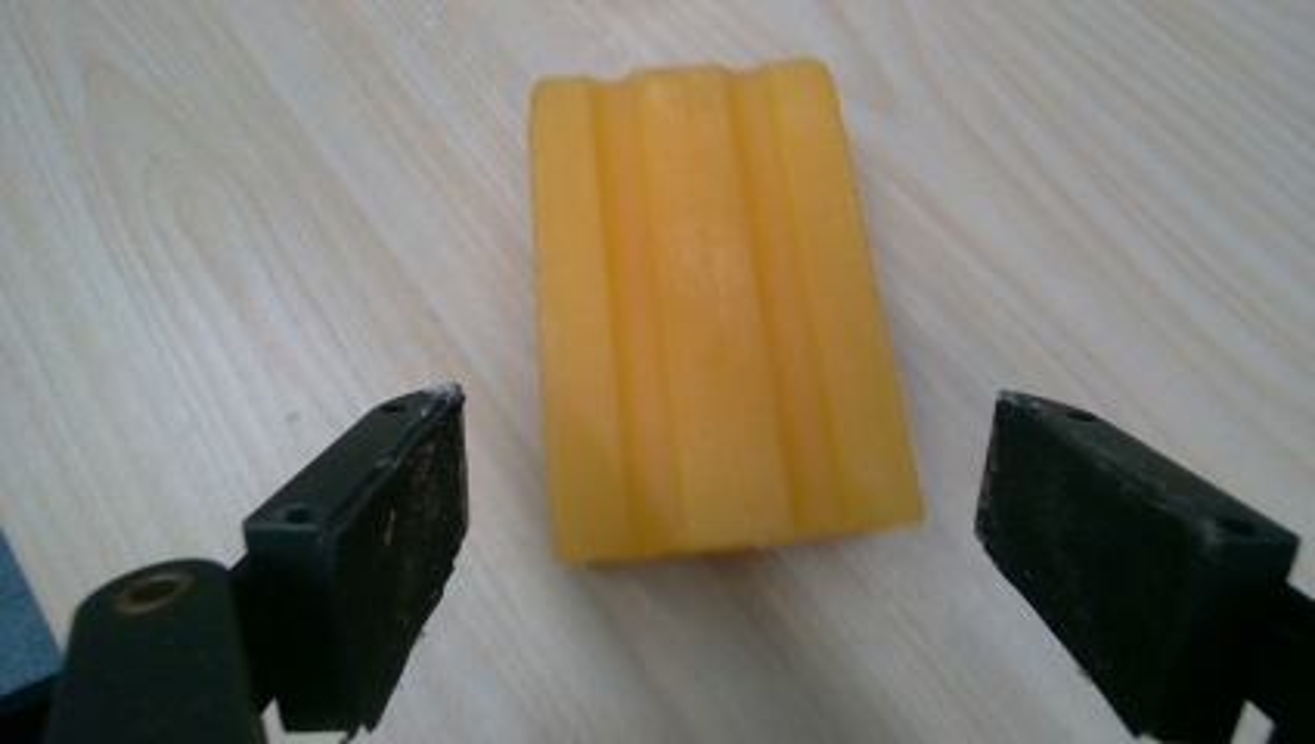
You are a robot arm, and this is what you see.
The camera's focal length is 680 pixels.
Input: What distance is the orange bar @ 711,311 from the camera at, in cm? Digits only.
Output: 13.7
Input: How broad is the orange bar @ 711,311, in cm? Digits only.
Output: 6.9
